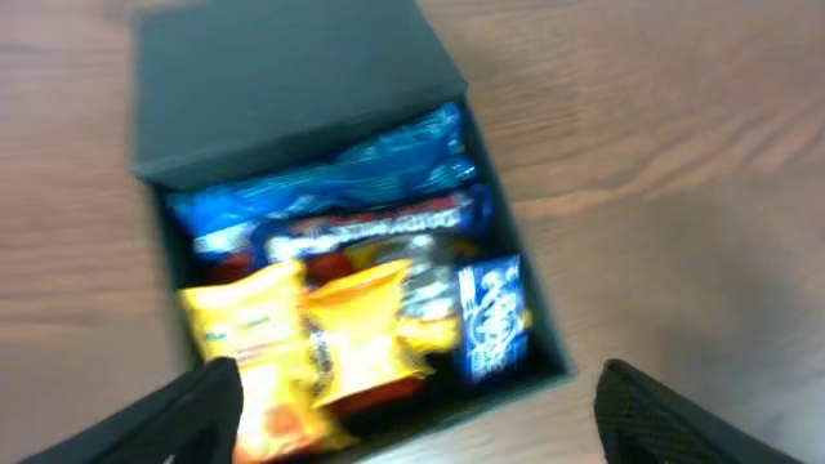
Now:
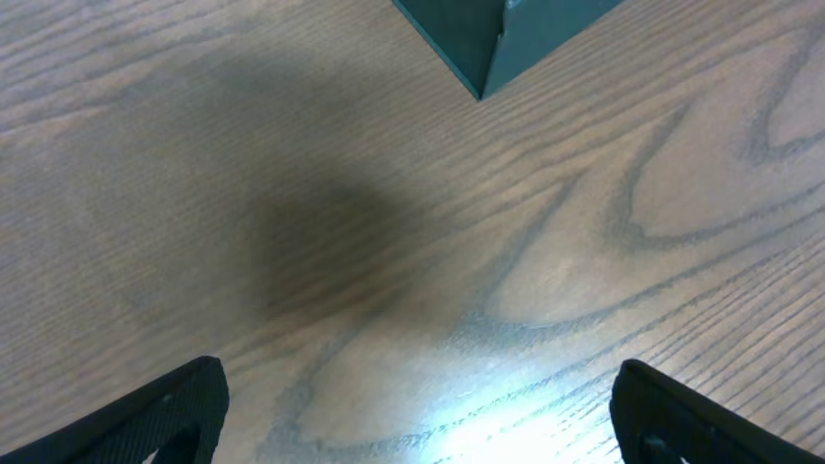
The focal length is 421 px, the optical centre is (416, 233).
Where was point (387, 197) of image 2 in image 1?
out of view
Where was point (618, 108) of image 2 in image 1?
out of view
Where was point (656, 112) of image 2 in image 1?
out of view
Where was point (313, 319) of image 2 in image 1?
out of view
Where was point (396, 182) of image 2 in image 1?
out of view
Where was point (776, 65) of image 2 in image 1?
out of view
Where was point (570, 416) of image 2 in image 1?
out of view
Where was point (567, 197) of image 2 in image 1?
out of view
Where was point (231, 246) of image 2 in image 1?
out of view
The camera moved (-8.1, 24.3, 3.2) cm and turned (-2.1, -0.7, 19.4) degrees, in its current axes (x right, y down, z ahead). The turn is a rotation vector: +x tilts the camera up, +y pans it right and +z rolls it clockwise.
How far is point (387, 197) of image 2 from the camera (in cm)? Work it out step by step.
Match in image 1: out of view, so can't triangulate
Estimated depth ≈ 23.1 cm
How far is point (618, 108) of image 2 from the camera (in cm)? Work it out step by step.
Match in image 1: out of view, so can't triangulate
Estimated depth ≈ 24.2 cm
